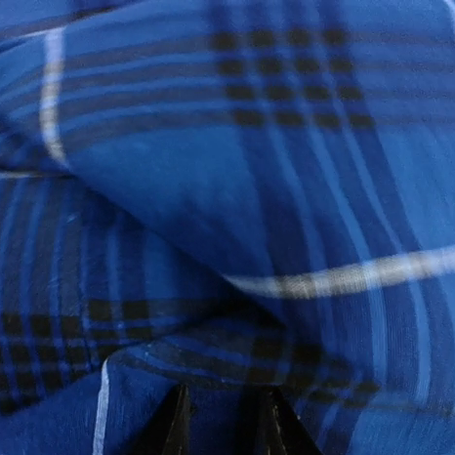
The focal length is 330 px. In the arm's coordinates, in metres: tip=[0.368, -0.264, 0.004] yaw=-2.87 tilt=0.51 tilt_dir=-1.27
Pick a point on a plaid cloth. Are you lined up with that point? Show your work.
Plaid cloth: pixel (216, 195)
Spot straight below the gripper: (224, 401)
Error right in the image ≈ -0.001 m
Error up in the image ≈ 0.059 m
Image right, in the arm's axes = (cos(yaw), sin(yaw)) = (cos(-2.87), sin(-2.87)) = (-0.963, -0.268)
Image up, in the arm's axes = (-sin(yaw), cos(yaw)) = (0.268, -0.963)
Move = error right × image right + error up × image up = -0.001 × (-0.963, -0.268) + 0.059 × (0.268, -0.963) = (0.017, -0.057) m
Goal = tip + move = (0.368, -0.264) + (0.017, -0.057) = (0.385, -0.321) m
Distance to move = √(0.017² + (-0.057)²) = 0.059 m
Lined up (within 0.02 m)? 0.059 ≥ 0.02, so no
